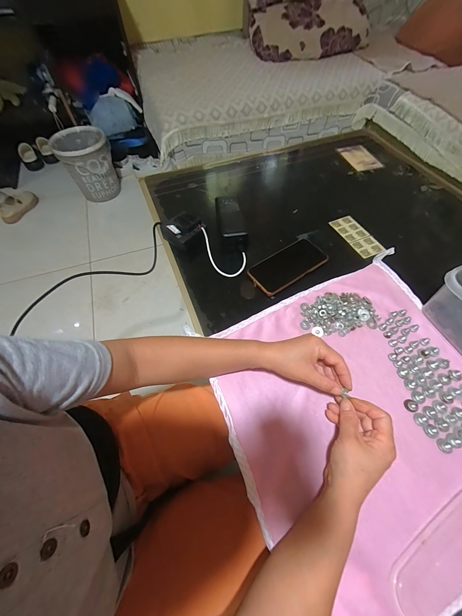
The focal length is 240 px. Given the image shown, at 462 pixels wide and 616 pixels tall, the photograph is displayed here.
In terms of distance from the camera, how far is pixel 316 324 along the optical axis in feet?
1.407

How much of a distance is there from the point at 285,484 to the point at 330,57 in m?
1.856

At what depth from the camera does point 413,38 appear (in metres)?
1.275

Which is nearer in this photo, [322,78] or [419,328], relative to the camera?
[419,328]

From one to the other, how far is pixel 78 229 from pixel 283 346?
1195mm

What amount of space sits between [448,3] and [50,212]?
7.159ft

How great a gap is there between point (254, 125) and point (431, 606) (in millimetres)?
1453

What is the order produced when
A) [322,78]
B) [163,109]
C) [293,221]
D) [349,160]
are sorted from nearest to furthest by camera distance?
[293,221] < [349,160] < [163,109] < [322,78]

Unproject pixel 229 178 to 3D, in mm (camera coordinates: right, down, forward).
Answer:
(-5, -349, 651)

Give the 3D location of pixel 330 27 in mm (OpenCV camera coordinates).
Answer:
(527, -1488, 1284)

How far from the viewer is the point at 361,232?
21.80 inches

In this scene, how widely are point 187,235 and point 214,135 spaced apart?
2.695 ft

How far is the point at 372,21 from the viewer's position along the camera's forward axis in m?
1.483

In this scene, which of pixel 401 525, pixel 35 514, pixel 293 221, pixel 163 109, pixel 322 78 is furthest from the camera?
pixel 322 78

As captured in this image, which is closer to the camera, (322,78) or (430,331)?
(430,331)

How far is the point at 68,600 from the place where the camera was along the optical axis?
7.65 inches

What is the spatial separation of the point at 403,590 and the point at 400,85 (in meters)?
1.648

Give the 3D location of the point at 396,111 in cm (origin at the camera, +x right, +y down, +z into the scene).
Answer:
(75.9, -89.8, 110.8)

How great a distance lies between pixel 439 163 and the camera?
1.006 m

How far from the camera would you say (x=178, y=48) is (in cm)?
126.3

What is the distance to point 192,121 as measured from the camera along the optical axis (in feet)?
3.269

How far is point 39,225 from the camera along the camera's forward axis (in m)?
1.114

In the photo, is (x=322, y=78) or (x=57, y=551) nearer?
(x=57, y=551)
